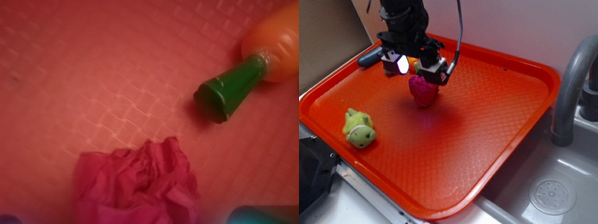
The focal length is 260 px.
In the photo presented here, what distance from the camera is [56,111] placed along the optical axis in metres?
0.115

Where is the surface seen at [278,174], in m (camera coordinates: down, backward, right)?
(0.031, -0.127, 0.064)

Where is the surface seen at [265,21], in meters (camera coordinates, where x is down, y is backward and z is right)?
(-0.039, -0.118, 0.051)

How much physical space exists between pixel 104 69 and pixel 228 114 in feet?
0.196

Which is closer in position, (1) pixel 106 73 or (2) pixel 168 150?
(2) pixel 168 150

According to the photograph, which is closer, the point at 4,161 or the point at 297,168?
the point at 4,161

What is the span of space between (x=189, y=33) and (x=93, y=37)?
4.8 cm

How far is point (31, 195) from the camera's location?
0.105m

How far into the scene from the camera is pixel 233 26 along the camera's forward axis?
139 mm

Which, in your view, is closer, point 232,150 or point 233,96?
point 233,96

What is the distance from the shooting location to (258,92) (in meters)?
0.134

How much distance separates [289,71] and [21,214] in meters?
0.133

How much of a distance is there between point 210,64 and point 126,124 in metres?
0.052

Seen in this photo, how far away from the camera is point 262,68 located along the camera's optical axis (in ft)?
0.373

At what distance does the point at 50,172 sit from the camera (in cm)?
10.9

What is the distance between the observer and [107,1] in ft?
0.424

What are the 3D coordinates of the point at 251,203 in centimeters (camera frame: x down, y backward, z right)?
(4.3, -12.2, 4.9)

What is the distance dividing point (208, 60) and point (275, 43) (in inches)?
1.23

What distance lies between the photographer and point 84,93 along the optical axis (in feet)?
0.389

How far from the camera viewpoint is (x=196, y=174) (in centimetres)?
12.0
